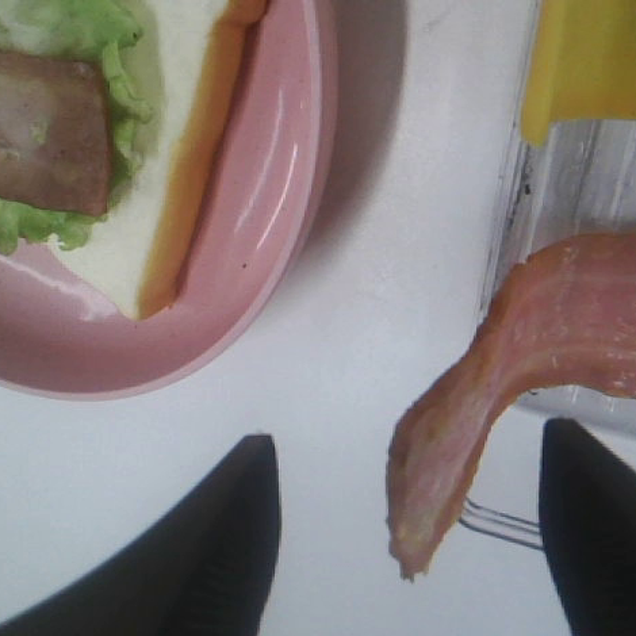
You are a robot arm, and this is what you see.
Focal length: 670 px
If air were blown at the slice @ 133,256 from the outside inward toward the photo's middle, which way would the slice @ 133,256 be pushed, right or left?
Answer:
right
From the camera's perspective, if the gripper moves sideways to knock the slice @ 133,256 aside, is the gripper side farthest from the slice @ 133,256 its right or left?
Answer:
right
